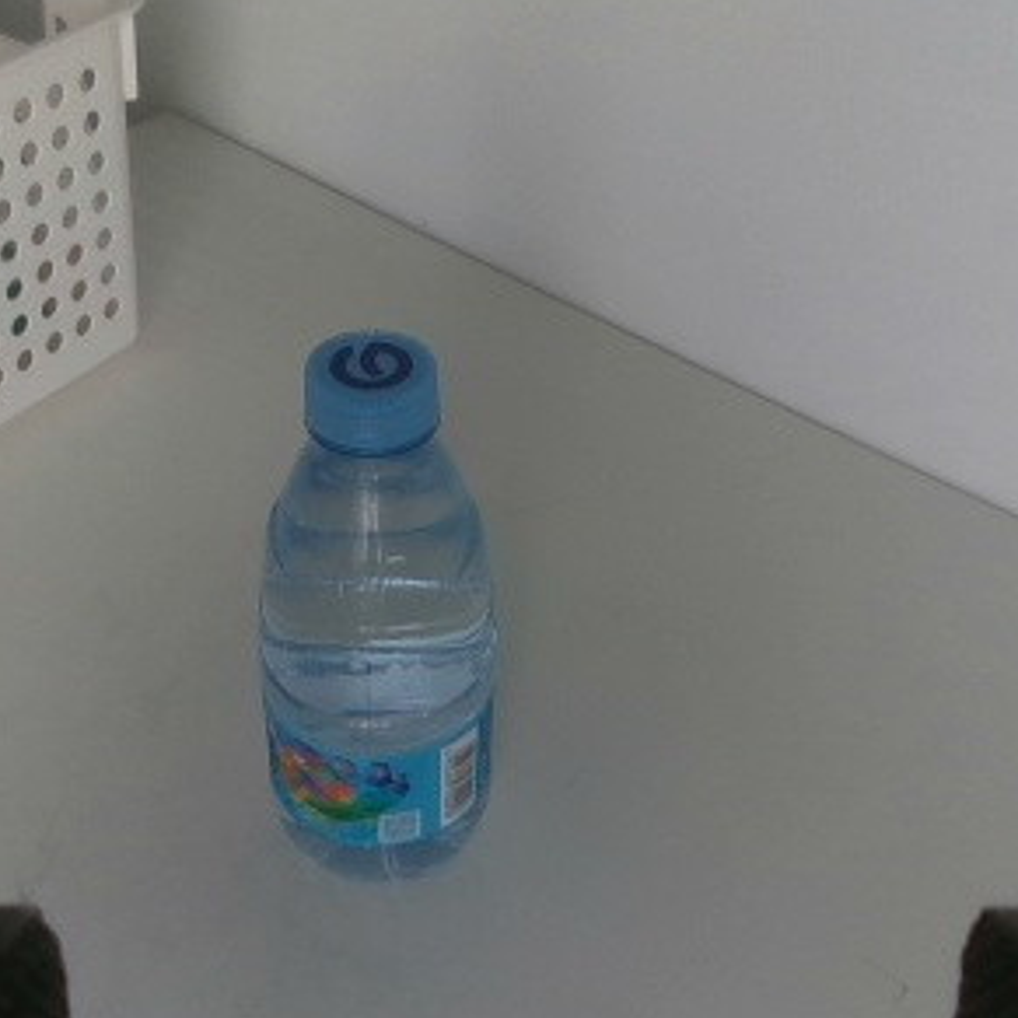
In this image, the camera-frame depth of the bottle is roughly 38.5 centimetres.
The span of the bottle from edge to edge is 5.9 centimetres.
